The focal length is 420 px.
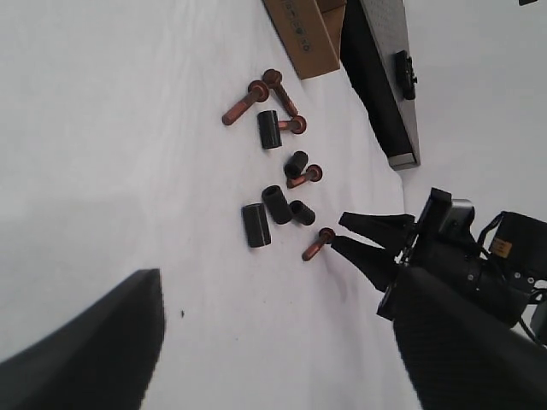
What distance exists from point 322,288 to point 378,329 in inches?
8.64

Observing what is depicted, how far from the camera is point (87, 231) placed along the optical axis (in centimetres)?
20.5

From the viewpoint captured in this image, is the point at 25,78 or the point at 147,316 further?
the point at 25,78

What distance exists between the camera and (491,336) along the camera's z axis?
0.08m

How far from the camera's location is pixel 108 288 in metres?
0.21

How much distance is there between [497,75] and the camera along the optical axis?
1.04m

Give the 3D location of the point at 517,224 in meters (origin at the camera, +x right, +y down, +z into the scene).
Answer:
(0.219, 0.034, 0.384)

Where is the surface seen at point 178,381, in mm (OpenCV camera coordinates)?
(-54, 111, 242)

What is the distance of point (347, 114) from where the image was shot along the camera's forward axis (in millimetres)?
700

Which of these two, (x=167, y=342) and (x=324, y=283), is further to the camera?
(x=324, y=283)

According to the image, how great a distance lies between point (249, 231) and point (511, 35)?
102.7 centimetres

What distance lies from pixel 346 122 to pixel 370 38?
0.16 m

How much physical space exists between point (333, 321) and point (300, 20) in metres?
0.33

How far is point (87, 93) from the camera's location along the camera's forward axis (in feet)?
0.72

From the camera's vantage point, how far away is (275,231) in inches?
15.32

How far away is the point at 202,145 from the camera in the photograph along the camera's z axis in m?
0.31

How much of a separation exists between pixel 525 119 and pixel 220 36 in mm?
852

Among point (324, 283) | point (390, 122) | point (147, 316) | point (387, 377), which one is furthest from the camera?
point (390, 122)

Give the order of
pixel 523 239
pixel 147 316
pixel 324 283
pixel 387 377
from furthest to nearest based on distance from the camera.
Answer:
pixel 387 377, pixel 324 283, pixel 523 239, pixel 147 316

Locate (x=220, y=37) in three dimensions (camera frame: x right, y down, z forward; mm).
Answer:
(-46, -126, 357)

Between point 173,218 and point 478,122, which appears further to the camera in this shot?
point 478,122

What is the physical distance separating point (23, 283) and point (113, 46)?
0.456 ft

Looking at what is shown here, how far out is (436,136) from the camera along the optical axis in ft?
3.43
